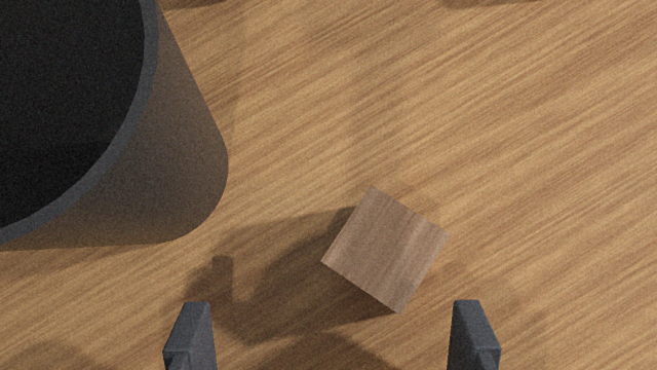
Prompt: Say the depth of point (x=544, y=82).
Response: 0.177 m

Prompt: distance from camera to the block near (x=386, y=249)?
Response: 0.142 m

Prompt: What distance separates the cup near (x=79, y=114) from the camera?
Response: 0.171 m

